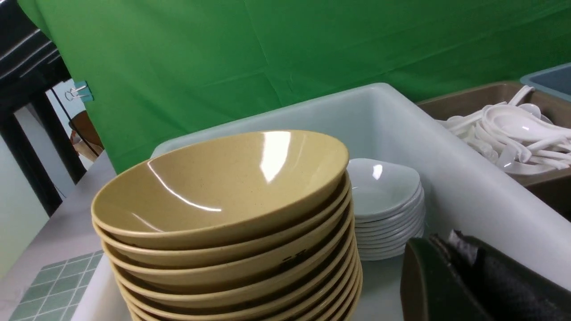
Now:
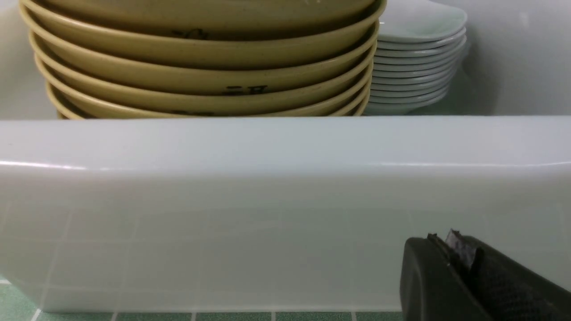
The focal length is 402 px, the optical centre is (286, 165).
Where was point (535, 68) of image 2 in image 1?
[475, 220]
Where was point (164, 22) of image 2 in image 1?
[229, 308]
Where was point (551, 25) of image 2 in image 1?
[474, 191]
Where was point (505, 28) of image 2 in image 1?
[448, 185]
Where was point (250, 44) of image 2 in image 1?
[280, 306]
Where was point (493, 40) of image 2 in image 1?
[443, 191]
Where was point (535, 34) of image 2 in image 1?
[467, 195]
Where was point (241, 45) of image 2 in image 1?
[274, 308]
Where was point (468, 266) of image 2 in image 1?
on the gripper
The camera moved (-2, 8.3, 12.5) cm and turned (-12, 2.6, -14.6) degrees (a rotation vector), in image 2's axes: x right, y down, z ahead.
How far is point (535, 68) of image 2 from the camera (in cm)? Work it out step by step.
In image 1: (475, 220)
Lens distortion: small
With the camera's turn undone = (475, 220) rotated by (12, -2.6, 14.6) degrees = (442, 178)
Parallax in y = 178 - 68 = 110 px
Pixels from centre = 178 - 165 = 13 px
Depth = (focal length * move down - pixels from centre * move ahead) / parallax = (402 * 8.3 - 13 * 12.5) / 110 = (3336.6 - 162.5) / 110 = 3174.1 / 110 = 28.9 cm
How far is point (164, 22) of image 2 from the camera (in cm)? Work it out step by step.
In image 1: (229, 308)
Lens distortion: small
With the camera's turn undone = (229, 308) rotated by (12, -2.6, 14.6) degrees = (191, 200)
Parallax in y = 200 - 22 = 178 px
Pixels from centre = 200 - 165 = 35 px
Depth = (focal length * move down - pixels from centre * move ahead) / parallax = (402 * 8.3 - 35 * 12.5) / 178 = (3336.6 - 437.5) / 178 = 2899.1 / 178 = 16.3 cm
